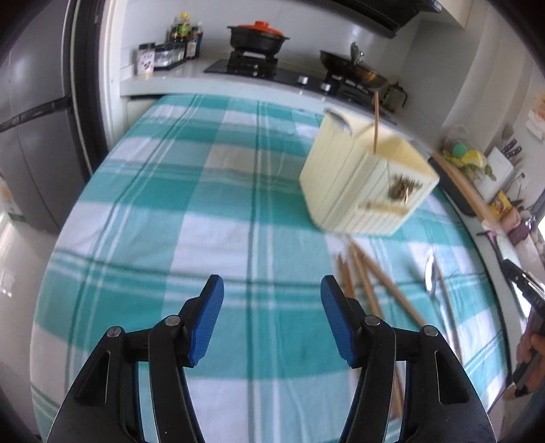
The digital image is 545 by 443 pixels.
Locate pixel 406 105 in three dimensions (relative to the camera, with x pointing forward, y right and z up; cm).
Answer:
(85.4, 76.6, 67.5)

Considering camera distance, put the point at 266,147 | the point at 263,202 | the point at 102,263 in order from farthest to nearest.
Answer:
the point at 266,147, the point at 263,202, the point at 102,263

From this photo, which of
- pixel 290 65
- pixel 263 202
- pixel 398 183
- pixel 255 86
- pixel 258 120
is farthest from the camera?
pixel 290 65

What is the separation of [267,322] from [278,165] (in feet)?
0.834

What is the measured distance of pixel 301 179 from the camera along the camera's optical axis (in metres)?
0.321

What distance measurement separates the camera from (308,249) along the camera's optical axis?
0.250 m

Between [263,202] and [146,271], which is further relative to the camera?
[263,202]

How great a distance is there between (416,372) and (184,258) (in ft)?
0.690

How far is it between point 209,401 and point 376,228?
0.293m

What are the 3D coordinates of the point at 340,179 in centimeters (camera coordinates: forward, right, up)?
(22.1, 7.8, 5.1)

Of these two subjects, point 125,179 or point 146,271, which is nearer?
point 146,271

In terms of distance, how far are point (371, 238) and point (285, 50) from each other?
1.062 meters

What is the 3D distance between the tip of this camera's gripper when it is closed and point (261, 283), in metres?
0.082

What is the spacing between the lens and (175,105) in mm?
432

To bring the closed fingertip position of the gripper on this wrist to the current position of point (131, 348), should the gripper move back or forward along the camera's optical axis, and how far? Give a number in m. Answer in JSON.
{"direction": "back", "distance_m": 0.074}

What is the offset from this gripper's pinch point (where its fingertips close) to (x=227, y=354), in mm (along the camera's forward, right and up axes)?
(24, -37, -77)

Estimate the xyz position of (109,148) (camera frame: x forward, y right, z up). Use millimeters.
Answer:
(488, -511, 245)

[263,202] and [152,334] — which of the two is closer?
[152,334]

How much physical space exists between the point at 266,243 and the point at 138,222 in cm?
15.5

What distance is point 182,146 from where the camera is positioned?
32.5 cm

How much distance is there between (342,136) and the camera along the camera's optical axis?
209mm

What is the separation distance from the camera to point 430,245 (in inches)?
12.82

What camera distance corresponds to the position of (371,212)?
0.248m

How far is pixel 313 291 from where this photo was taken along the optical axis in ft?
0.706

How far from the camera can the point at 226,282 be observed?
199 millimetres

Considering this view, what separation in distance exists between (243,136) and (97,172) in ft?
0.920

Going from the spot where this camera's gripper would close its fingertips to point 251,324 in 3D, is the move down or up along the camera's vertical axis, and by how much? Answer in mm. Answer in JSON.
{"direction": "down", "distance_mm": 56}
